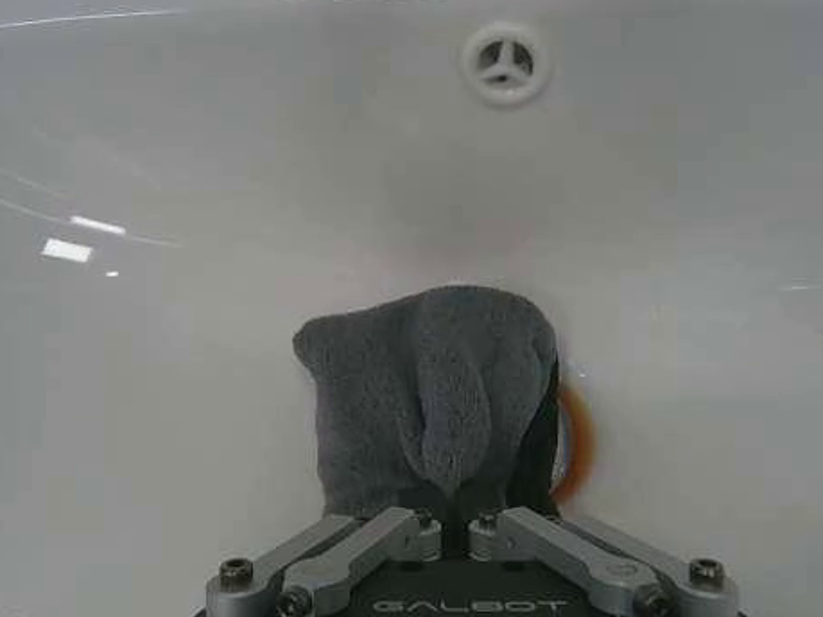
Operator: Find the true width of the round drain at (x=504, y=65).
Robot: 2.7 cm
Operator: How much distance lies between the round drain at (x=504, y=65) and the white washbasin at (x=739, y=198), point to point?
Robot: 9.5 cm
